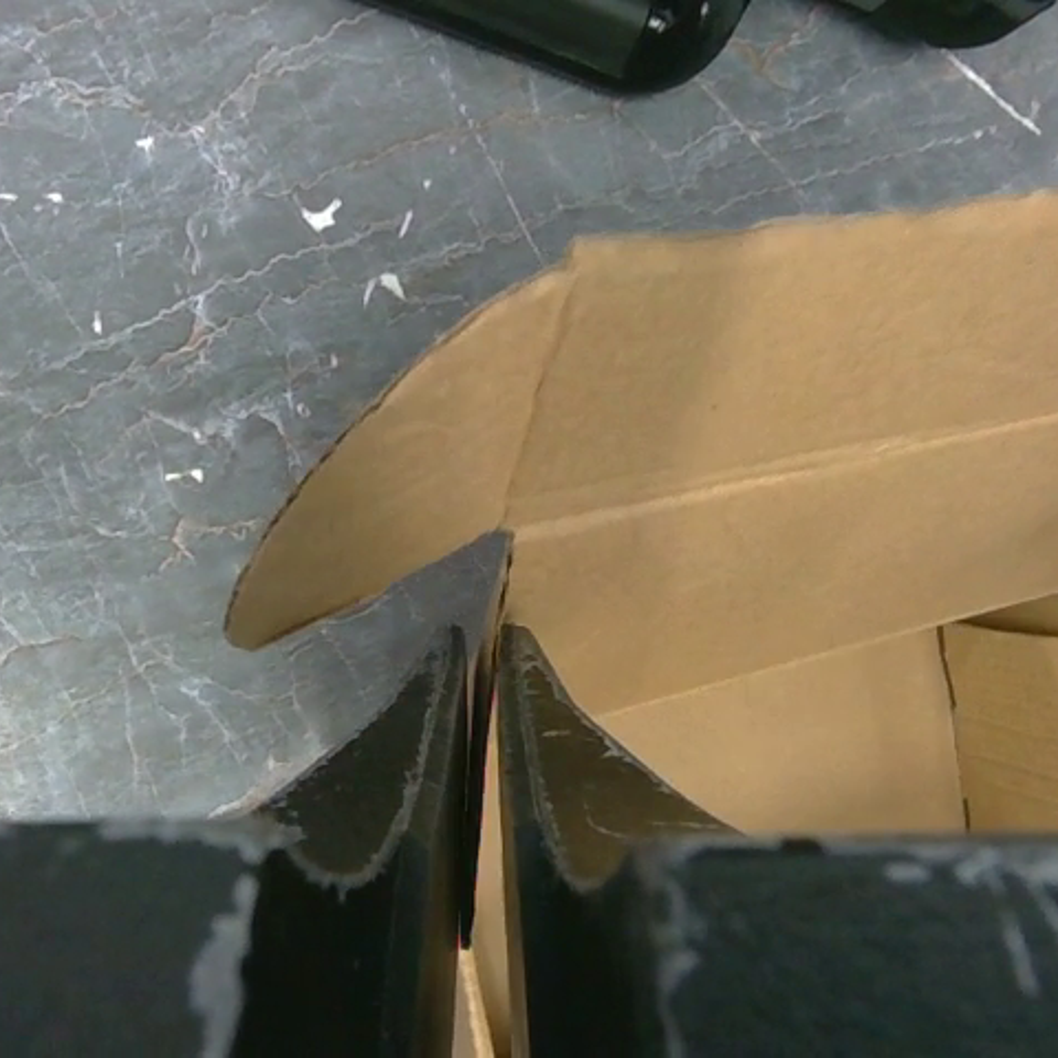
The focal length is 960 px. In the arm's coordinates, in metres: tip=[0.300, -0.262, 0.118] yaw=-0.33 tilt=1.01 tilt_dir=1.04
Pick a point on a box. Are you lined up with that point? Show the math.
Box: pixel (818, 435)
Where the gripper would land if lowered straight down: (360, 639)
Offset right in the picture ≈ 0.038 m
Offset up in the picture ≈ 0.030 m
Picture right, in the arm's axes = (cos(yaw), sin(yaw)) = (cos(-0.33), sin(-0.33)) = (0.946, -0.324)
Picture up, in the arm's axes = (-sin(yaw), cos(yaw)) = (0.324, 0.946)
Move = offset right × picture right + offset up × picture up = 0.038 × (0.946, -0.324) + 0.030 × (0.324, 0.946) = (0.046, 0.016) m
Target = tip + move = (0.300, -0.262) + (0.046, 0.016) = (0.346, -0.246) m
Length of the move = √(0.046² + 0.016²) = 0.049 m
Lined up (within 0.02 m)? 0.049 ≥ 0.02, so no
